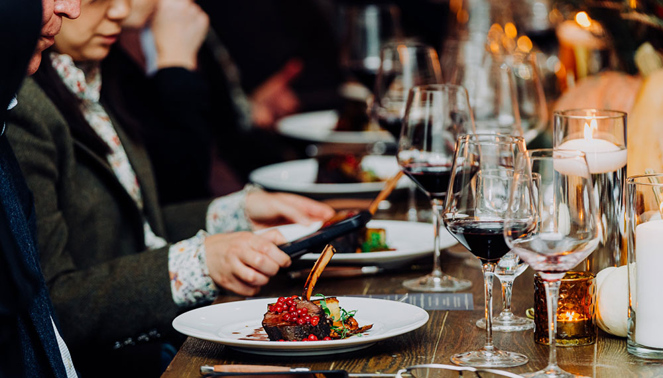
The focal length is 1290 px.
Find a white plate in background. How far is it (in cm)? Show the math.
Location: (308, 175)
Edges: (248, 179), (406, 178)
Apparent span = sqrt((406 - 248)^2 + (179 - 178)^2) = 158 px
Real span ≈ 28.3 cm
Distance = focal length * real span / apparent span = 1290 * 28.3 / 158 = 231.1 cm
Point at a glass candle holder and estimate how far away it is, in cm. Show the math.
Location: (603, 174)
Edges: (590, 109), (615, 265)
Apparent span = sqrt((615 - 590)^2 + (265 - 109)^2) = 158 px
Real span ≈ 17.8 cm
Distance = focal length * real span / apparent span = 1290 * 17.8 / 158 = 145.3 cm
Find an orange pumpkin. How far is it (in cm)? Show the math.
Location: (602, 92)
Edges: (557, 100), (639, 87)
Apparent span = sqrt((639 - 557)^2 + (100 - 87)^2) = 83 px
Real span ≈ 13.5 cm
Distance = focal length * real span / apparent span = 1290 * 13.5 / 83 = 209.8 cm
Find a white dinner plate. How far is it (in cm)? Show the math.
Location: (254, 311)
Edges: (174, 327), (427, 321)
Apparent span = sqrt((427 - 174)^2 + (327 - 321)^2) = 253 px
Real span ≈ 27.8 cm
Distance = focal length * real span / apparent span = 1290 * 27.8 / 253 = 141.7 cm
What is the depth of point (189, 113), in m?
2.544
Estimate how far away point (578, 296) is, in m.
1.405
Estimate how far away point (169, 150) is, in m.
2.509
